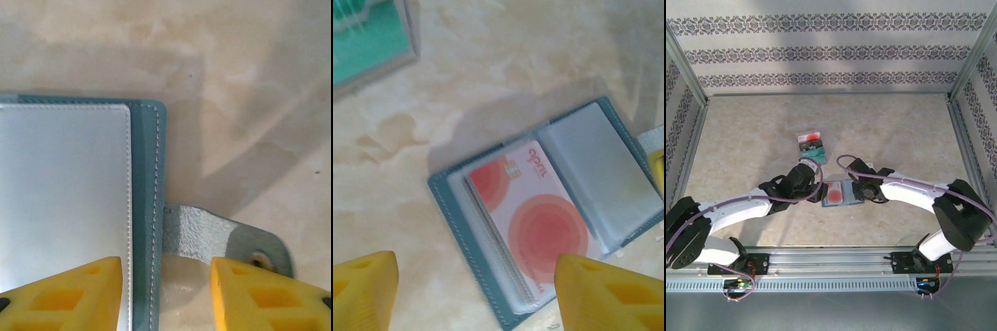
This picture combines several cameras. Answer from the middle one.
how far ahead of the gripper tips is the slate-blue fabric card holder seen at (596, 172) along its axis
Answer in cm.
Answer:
10.4
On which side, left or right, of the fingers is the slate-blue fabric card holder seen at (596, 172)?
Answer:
right
